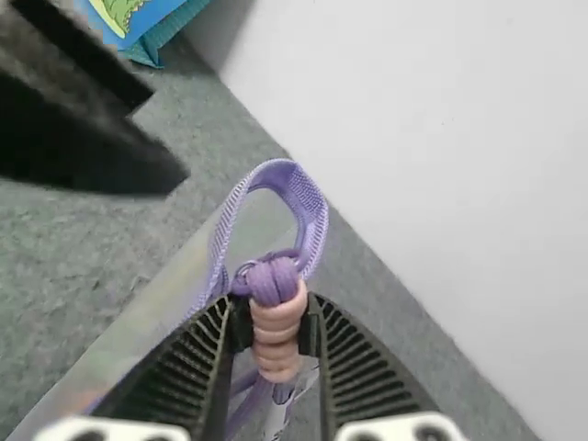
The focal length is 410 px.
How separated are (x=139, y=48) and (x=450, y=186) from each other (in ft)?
1.31

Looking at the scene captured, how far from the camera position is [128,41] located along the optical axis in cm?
49.1

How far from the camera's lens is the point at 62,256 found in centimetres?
30.7

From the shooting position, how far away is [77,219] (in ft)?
1.08

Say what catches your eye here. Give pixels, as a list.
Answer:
- pouch (165, 312)

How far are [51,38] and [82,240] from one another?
250 millimetres

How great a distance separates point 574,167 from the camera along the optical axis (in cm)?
39.6

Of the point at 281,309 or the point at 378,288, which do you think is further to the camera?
the point at 378,288

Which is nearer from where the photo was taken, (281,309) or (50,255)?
(281,309)

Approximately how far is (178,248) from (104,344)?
0.328 ft

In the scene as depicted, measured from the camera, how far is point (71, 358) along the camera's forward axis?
0.893 feet

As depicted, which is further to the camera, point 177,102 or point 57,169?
point 177,102

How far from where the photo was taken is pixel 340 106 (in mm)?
532

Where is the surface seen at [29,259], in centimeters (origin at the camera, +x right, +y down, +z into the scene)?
(-19.3, 2.7, 29.4)

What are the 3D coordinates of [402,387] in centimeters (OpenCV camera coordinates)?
(2.1, 3.4, 8.6)

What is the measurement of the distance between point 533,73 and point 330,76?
0.761ft

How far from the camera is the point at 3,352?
0.837ft

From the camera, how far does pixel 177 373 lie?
0.293ft
